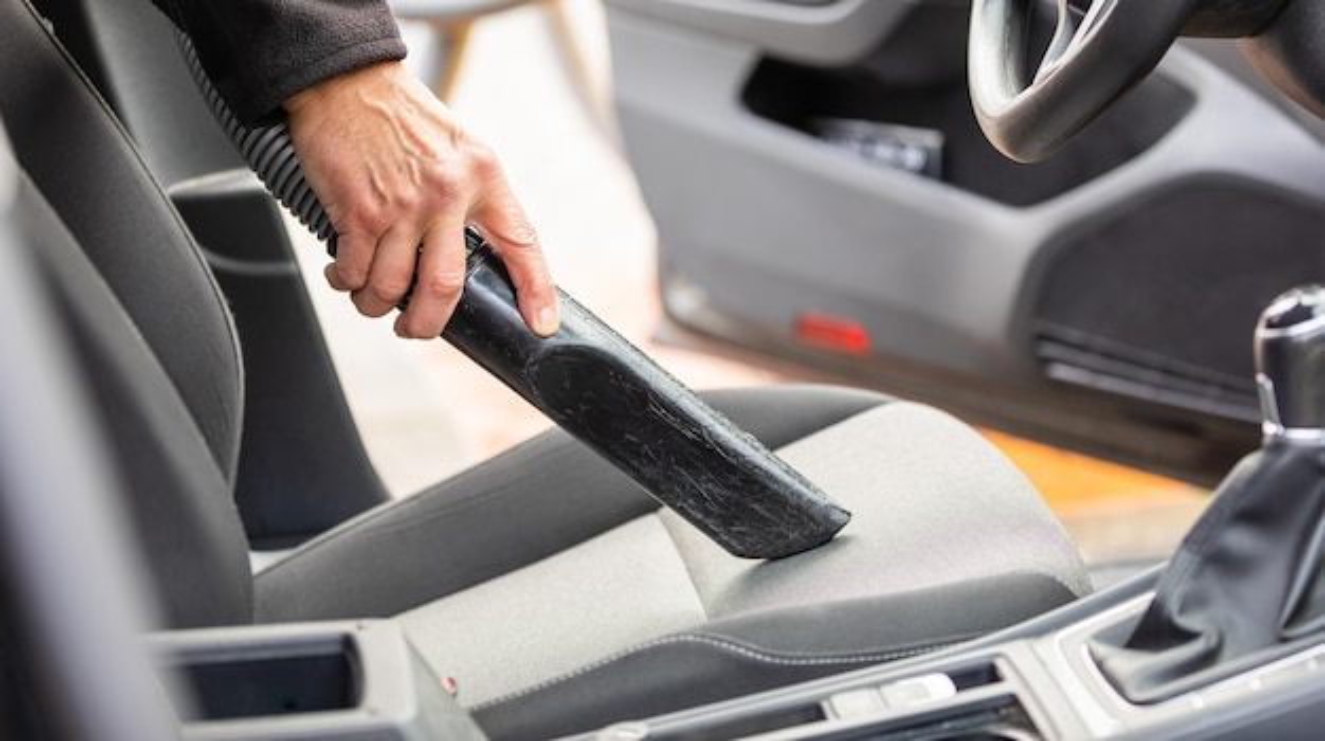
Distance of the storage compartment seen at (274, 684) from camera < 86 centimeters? No
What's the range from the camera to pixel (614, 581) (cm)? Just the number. 164
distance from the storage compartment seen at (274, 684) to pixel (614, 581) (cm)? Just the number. 37
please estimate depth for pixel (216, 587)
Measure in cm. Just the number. 145
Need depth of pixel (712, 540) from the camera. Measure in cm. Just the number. 164
